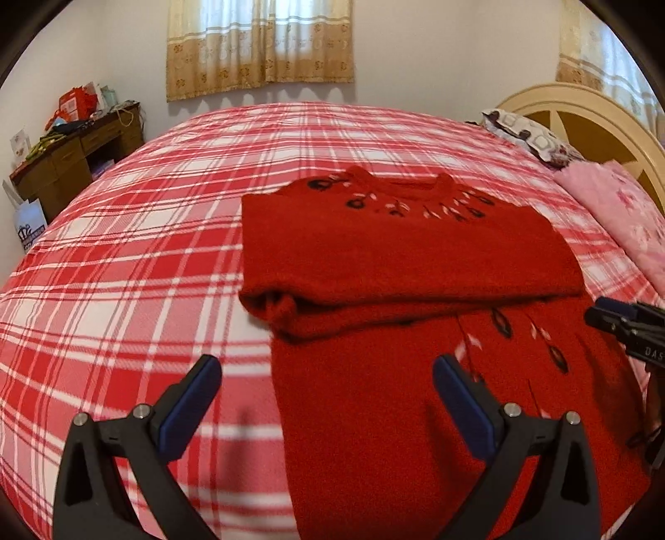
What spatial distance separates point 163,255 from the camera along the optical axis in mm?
217

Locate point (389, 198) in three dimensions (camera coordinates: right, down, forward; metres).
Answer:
(0.081, -0.105, 0.294)

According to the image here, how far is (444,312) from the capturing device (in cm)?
16.8

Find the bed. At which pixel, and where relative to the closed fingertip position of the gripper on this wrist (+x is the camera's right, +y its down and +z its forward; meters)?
(137, 258), offset (-0.196, -0.061, 0.083)

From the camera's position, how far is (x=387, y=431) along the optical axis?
0.382 ft

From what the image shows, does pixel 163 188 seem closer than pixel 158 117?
Yes

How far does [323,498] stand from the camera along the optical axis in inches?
3.60

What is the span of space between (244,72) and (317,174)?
1.822 metres

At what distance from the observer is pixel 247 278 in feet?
0.560

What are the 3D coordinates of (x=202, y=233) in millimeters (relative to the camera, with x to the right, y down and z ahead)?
(-128, -52, 242)

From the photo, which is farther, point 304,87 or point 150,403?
point 304,87

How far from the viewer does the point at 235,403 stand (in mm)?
131

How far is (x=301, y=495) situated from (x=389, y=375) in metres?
0.085

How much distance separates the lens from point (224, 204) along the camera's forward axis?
28.3cm

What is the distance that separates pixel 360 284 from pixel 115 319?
0.204 m

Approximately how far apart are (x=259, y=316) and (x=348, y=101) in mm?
2077

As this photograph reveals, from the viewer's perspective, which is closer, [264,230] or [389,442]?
[389,442]

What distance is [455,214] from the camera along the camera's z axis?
11.01 inches

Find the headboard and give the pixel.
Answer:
(582, 108)
